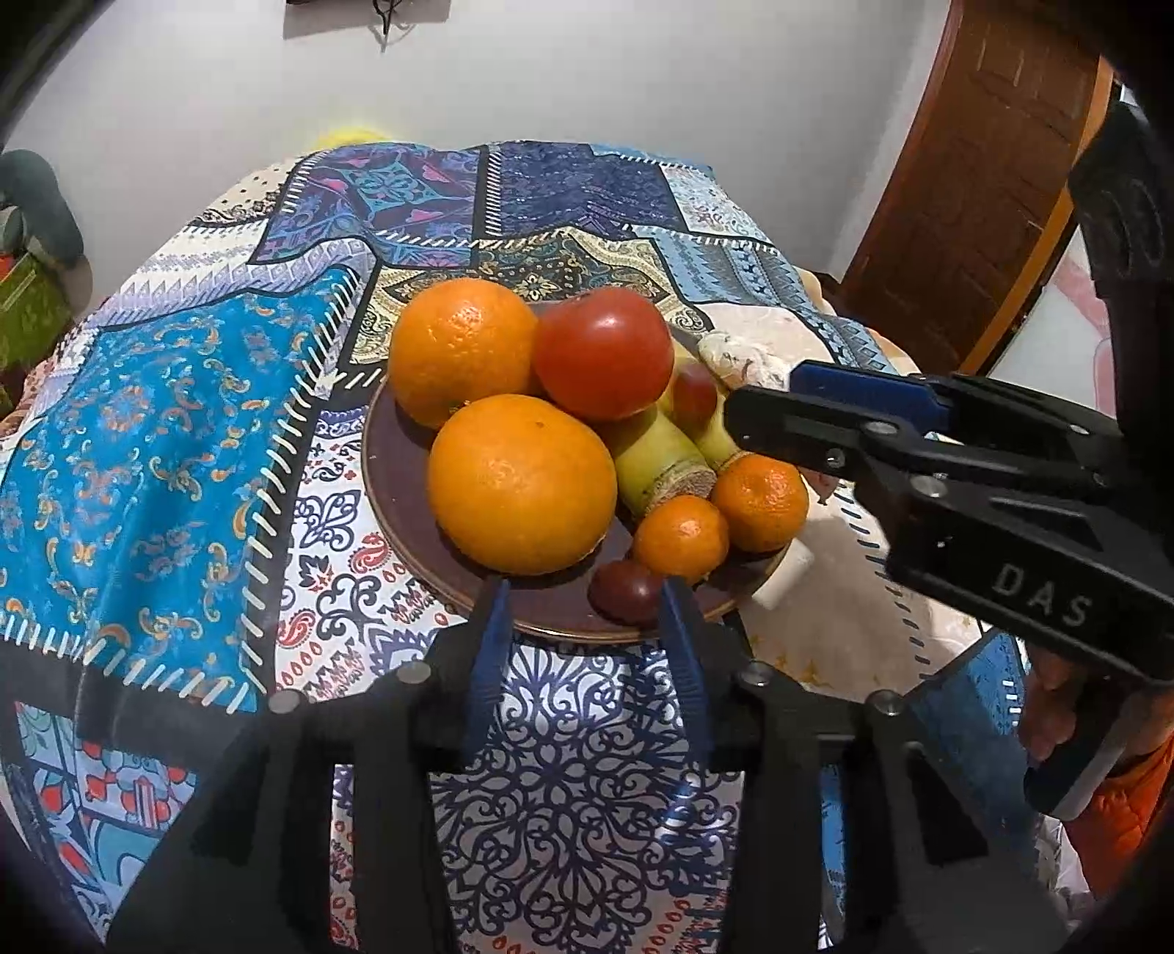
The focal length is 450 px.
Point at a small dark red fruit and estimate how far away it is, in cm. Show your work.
Location: (626, 593)
Opposite edges: (619, 625), (627, 558)
Apparent span = sqrt((627 - 619)^2 + (625 - 558)^2) = 67 px
Real span: about 2.2 cm
Depth = focal length * real span / apparent span = 450 * 2.2 / 67 = 14.8 cm
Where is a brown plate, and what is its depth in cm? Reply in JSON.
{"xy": [389, 470], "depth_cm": 16.4}
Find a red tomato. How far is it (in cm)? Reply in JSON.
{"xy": [604, 353], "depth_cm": 14.3}
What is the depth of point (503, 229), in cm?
35.5
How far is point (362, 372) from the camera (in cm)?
21.4
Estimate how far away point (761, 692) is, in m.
0.07
